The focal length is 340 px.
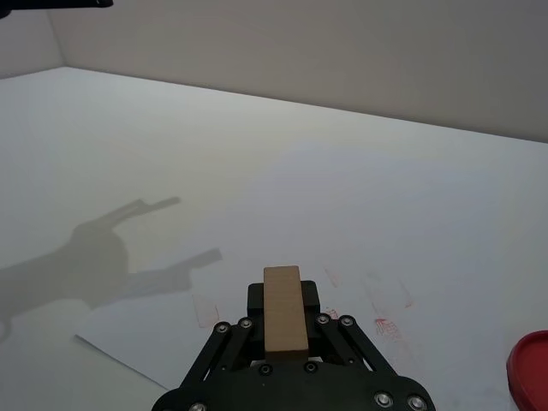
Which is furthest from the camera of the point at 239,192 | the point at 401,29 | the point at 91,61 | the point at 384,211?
the point at 91,61

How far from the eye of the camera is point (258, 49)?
50.5 cm

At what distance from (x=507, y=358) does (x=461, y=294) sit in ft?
0.135

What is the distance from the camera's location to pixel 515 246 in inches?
9.32

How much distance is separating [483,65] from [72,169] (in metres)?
0.461

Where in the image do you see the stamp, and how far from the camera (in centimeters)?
(284, 310), 14.6 centimeters

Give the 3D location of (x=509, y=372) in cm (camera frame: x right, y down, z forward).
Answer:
(11.5, 8.1, 16.2)

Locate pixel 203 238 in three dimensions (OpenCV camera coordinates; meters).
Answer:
(-0.051, 0.024, 0.250)

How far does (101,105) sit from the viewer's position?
1.666 feet

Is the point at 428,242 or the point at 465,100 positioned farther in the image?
the point at 465,100

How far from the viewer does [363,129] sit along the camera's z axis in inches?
16.26

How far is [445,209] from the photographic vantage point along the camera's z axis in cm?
27.5

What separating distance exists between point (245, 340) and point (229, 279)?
82 mm

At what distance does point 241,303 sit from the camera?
20.0cm

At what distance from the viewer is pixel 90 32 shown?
0.658 metres

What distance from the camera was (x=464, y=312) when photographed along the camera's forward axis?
0.630ft

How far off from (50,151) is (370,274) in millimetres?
366
